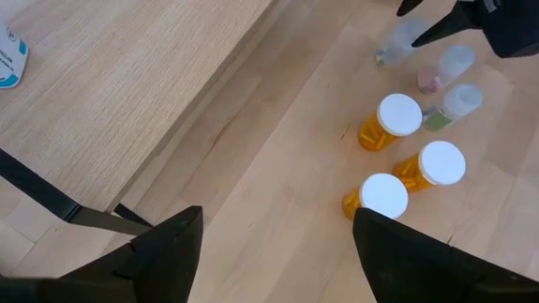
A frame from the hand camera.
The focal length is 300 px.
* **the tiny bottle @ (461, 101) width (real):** 0.029 m
